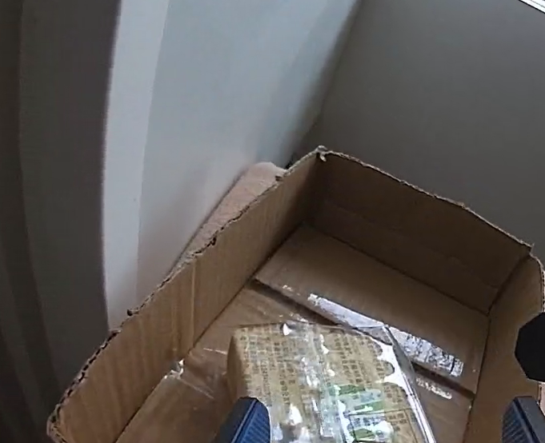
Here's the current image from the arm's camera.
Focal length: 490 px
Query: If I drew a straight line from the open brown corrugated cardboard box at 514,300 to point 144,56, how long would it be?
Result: about 25.6 cm
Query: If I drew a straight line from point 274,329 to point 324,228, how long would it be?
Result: about 13.2 cm
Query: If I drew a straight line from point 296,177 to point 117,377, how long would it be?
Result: about 16.5 cm
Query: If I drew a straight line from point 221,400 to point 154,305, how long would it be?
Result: about 6.4 cm
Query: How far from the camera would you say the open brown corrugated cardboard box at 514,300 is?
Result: about 28.2 cm
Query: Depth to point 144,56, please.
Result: about 15.8 cm
